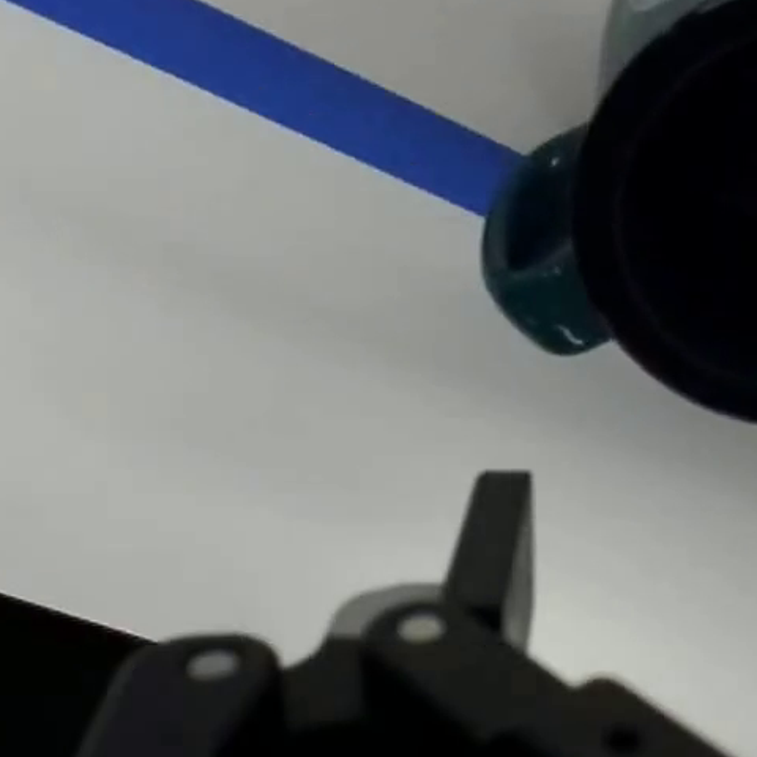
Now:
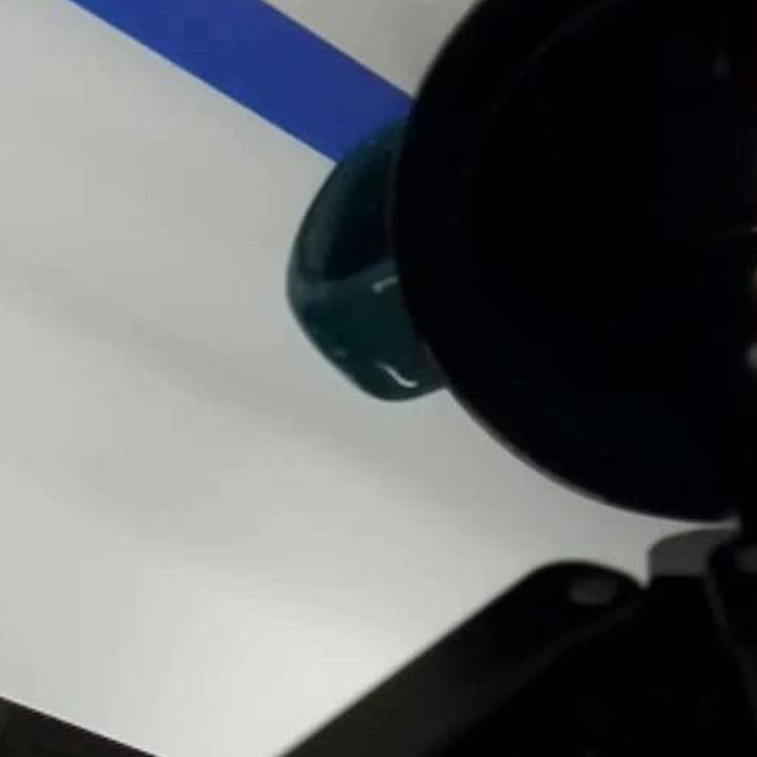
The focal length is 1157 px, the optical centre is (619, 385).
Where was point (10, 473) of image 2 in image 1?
[260, 489]
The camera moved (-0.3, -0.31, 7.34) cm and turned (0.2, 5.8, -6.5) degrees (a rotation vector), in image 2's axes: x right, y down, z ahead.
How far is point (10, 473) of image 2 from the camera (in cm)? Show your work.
Same point in image 1: (260, 489)
Lens distortion: small
Corrected for the turn = (260, 489) rotated by (-0.2, -5.8, 6.5) degrees = (117, 447)
Shift in x = 117 − 10 = 107 px
Pixels from centre = 117 − 619 = -502 px
Depth = (focal length × move right − pixels from centre × move ahead) ÷ shift = (1157 × (-0.3) − (-502) × 7.34) ÷ 107 = (-347.1 − (-3684.68)) ÷ 107 = 3337.58 ÷ 107 = 31.2 cm
